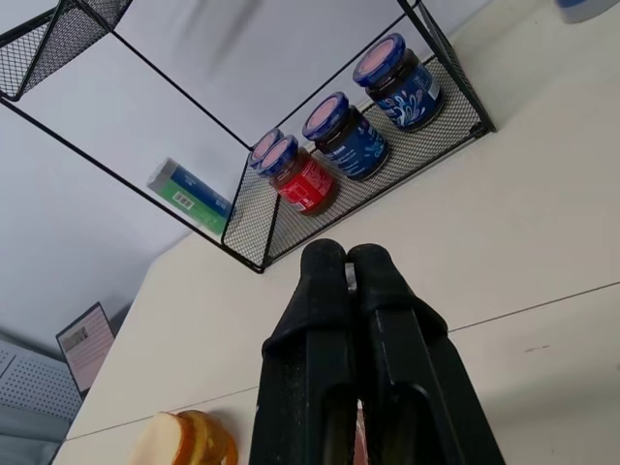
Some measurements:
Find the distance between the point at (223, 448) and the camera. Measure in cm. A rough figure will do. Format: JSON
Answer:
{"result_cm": 30}
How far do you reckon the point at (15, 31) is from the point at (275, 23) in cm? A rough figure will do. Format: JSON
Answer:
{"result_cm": 27}
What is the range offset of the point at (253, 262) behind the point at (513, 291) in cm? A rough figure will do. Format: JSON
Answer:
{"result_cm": 26}
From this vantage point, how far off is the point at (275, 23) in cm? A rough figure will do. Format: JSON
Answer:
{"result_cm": 46}
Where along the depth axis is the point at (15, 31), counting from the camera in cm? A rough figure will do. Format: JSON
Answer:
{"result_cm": 33}
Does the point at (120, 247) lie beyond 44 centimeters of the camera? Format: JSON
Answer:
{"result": true}
